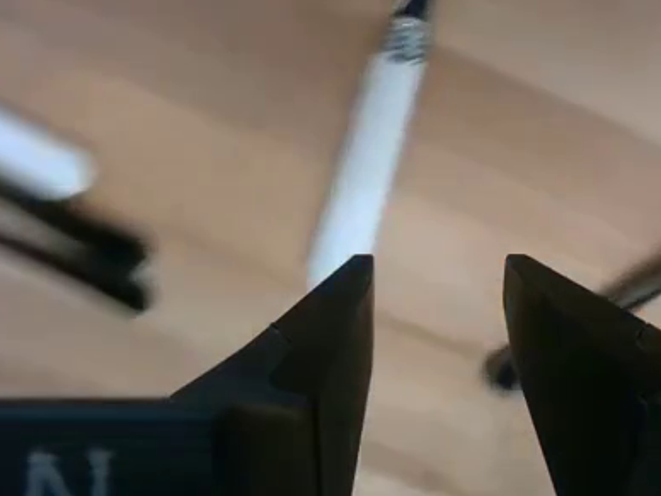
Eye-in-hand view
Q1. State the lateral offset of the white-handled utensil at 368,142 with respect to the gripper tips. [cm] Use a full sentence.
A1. The left-right offset of the white-handled utensil at 368,142 with respect to the end effector is 2.0cm left.

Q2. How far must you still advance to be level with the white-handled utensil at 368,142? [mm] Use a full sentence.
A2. Depth-wise, along the approach, the white-handled utensil at 368,142 lies in front of the fingers by 58mm.

